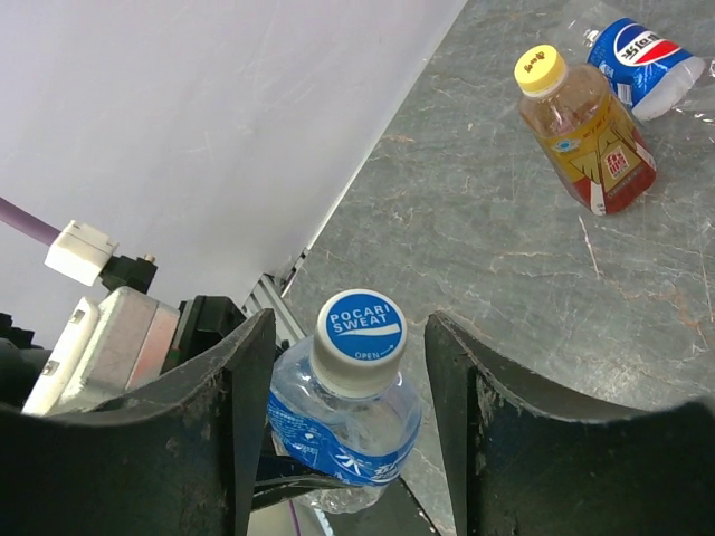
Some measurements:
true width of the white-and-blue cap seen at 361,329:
0.028 metres
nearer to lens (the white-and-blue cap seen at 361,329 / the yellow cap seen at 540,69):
the white-and-blue cap
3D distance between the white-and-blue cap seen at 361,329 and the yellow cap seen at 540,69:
0.248 metres
